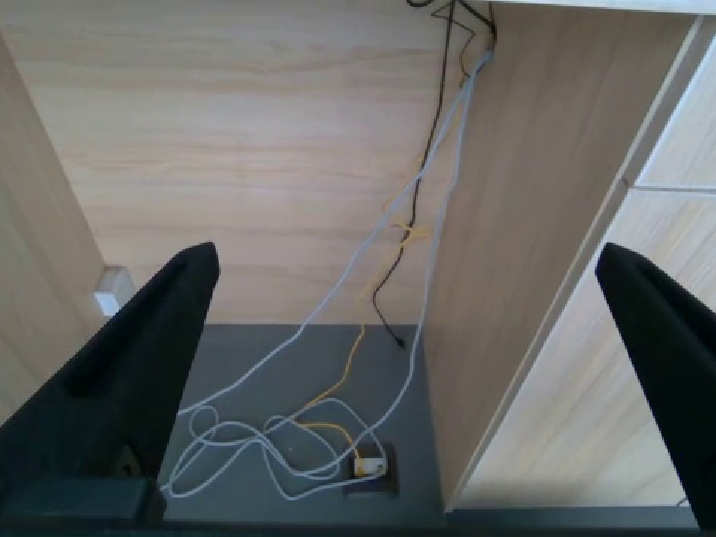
(1) Is the surface at x=543, y=137 more in the foreground than the surface at x=129, y=30?
Solution: Yes
(2) Find the distance between the surface at x=284, y=140 and the camera.
Solution: 33.8 inches
(3) Please give distance of the surface at x=243, y=61 from the surface at x=200, y=139.
Solution: 6.3 inches
(4) Please tell me the depth of the surface at x=243, y=61 as seen from the camera.
Solution: 30.2 inches
(5) If you measured from the camera, would the surface at x=666, y=84 or the surface at x=200, y=139 be closer?
Solution: The surface at x=666, y=84
(6) is the camera less than 24 inches away from the surface at x=402, y=154
Solution: No
(7) How far is the surface at x=402, y=154 away from the surface at x=129, y=30?
Solution: 17.5 inches
